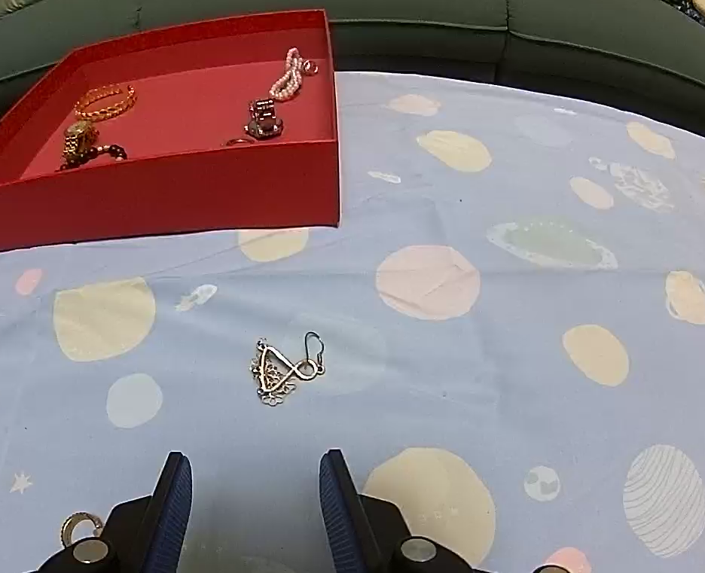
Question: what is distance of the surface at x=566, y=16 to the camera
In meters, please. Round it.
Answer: 0.72 meters

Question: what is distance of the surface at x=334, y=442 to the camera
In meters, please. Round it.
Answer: 0.16 meters

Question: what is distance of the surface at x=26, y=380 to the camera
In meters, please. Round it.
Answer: 0.17 meters

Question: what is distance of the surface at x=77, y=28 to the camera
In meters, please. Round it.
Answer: 0.75 meters

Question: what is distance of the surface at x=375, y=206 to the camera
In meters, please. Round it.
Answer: 0.24 meters

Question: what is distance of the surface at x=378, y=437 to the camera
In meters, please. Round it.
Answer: 0.16 meters

